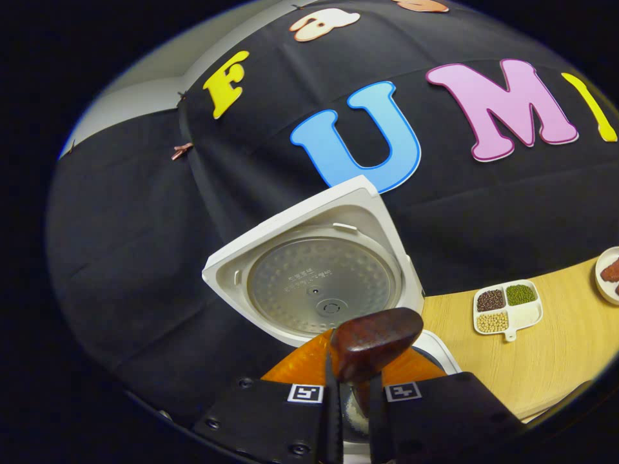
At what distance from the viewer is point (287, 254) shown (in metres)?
0.207

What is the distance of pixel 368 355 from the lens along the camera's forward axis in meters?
0.060

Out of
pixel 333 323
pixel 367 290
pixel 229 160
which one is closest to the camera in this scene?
pixel 367 290

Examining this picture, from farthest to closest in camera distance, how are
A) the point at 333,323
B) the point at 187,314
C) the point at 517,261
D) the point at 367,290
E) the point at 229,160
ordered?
the point at 187,314
the point at 229,160
the point at 517,261
the point at 333,323
the point at 367,290

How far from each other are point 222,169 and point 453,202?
0.693 m

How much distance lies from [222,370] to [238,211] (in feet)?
3.043

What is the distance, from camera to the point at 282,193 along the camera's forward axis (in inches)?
24.49

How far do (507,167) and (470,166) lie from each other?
3.95 inches

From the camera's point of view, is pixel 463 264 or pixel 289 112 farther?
pixel 289 112

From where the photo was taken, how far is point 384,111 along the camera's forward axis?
0.388 meters

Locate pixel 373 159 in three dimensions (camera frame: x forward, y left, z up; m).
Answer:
(0.461, -0.148, 0.203)

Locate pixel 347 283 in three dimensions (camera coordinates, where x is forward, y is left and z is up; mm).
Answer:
(221, -41, -66)

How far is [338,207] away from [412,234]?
1.319 ft

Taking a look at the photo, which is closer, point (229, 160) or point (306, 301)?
point (306, 301)

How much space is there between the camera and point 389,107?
0.378 metres

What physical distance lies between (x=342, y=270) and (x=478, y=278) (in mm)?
499

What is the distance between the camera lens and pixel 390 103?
371mm

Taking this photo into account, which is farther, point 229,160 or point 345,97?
point 229,160

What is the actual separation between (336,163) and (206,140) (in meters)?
0.472

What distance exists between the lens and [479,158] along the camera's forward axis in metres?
0.322

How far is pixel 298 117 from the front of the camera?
0.496 metres

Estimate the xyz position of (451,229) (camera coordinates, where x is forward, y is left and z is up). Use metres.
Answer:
(0.430, -0.349, 0.010)

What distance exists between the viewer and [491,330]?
23.6 centimetres
